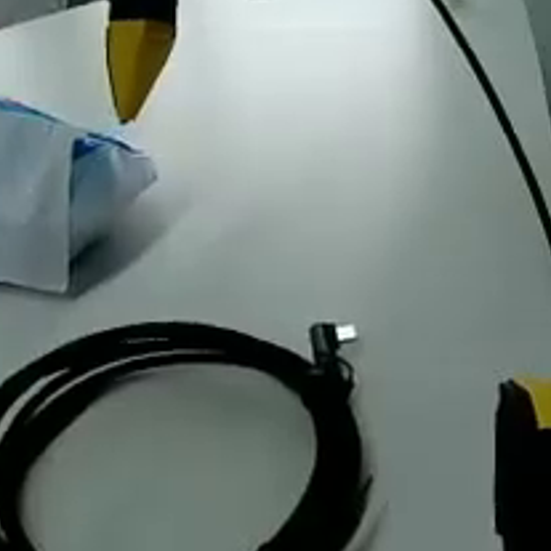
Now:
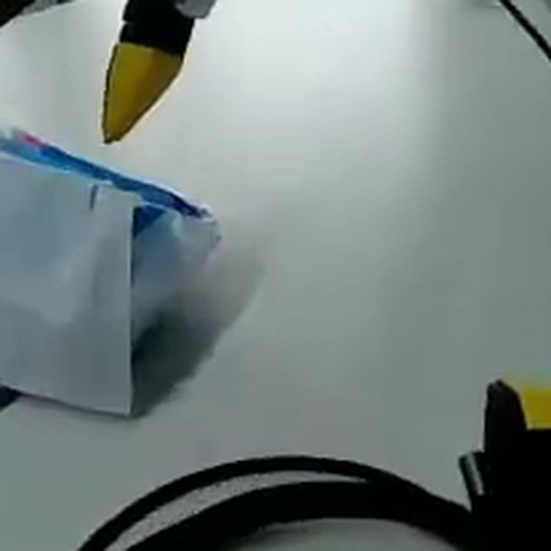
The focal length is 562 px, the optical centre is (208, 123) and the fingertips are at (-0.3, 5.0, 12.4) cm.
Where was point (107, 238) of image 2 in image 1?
[55, 160]
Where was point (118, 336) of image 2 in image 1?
[59, 234]
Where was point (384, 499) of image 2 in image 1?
[237, 344]
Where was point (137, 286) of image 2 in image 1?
[76, 198]
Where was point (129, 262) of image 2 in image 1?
[68, 177]
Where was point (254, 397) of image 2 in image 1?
[162, 286]
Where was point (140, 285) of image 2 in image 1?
[80, 199]
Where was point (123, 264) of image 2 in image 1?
[64, 179]
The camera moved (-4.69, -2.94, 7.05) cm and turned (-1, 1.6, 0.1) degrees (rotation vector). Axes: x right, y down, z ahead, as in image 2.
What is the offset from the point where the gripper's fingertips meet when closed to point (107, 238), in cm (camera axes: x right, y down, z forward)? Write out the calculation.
In image 1: (55, 160)
Lens distortion: small
With the camera's turn undone = (55, 160) rotated by (1, -1.6, -0.1) degrees = (38, 151)
Disparity in y = 151 - 238 = -87 px
Pixels from centre = 151 - 123 = 28 px
Depth = (focal length * move down - pixels from centre * move ahead) / disparity = (562 * (-2.94) - 28 * 7.05) / (-87) = (-1652.28 - 197.4) / (-87) = -1849.68 / (-87) = 21.3 cm
Right of the camera ≈ -3.9 cm
Down from the camera ≈ 4.5 cm
Offset = (right, down, depth) - fingertips = (-3.9, 4.5, 21.3) - (-0.3, 5.0, 12.4) = (-3.6, -0.5, 8.9) cm
Between the fingers? no
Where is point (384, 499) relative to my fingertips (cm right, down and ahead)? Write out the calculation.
In image 1: (237, 344)
Lens distortion: too large to triangulate
Depth ≈ 13.3 cm
Right of the camera ≈ 5.2 cm
Down from the camera ≈ 11.1 cm
Offset = (right, down, depth) - fingertips = (5.2, 11.1, 13.3) - (-0.3, 5.0, 12.4) = (5.5, 6.1, 0.9) cm
Between the fingers? no
